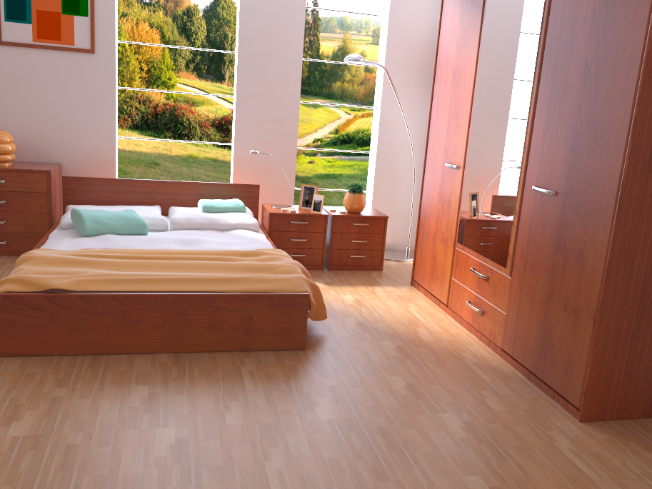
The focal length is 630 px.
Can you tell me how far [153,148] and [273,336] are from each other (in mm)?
4381

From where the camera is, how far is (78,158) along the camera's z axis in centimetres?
483

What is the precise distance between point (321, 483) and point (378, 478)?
0.66 ft

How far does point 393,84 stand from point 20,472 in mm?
4122

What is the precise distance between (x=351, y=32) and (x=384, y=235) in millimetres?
3098

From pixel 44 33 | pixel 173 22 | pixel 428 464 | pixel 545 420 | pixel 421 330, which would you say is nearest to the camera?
pixel 428 464

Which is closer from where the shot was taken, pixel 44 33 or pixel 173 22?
pixel 44 33

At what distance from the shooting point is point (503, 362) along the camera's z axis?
322cm

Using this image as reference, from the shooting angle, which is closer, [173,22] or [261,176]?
[261,176]

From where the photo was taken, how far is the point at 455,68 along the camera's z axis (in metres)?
3.90

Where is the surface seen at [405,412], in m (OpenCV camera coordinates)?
(0.33, 0.70, 2.62)

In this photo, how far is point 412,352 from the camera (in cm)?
327

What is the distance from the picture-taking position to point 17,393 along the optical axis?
8.34 feet

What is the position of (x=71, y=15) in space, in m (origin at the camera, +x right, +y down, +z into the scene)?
(-1.83, -1.64, 4.59)

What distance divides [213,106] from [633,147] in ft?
17.4

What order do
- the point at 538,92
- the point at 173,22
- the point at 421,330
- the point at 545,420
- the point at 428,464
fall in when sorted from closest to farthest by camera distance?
the point at 428,464, the point at 545,420, the point at 538,92, the point at 421,330, the point at 173,22

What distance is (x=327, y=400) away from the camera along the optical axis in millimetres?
2667

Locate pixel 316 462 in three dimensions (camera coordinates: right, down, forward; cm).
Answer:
(-3, 76, 220)

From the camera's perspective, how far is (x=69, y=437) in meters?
2.25

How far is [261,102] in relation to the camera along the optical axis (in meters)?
5.04

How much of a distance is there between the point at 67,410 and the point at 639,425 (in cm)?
233

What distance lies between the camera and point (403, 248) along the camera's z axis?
18.4 feet

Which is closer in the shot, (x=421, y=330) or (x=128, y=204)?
(x=421, y=330)
